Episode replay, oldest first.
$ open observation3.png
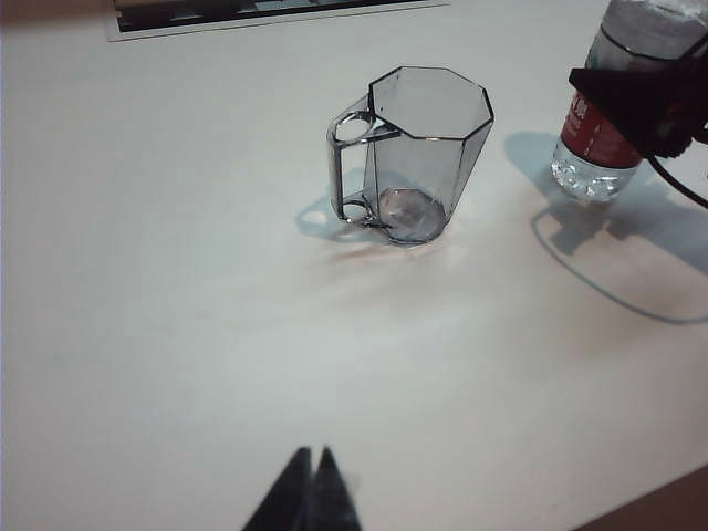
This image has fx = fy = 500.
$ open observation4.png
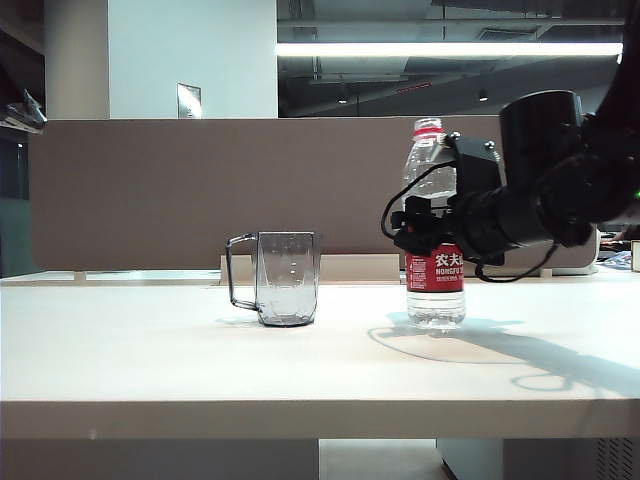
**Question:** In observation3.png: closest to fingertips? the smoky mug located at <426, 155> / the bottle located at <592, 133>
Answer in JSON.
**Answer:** {"estimate": "smoky mug"}

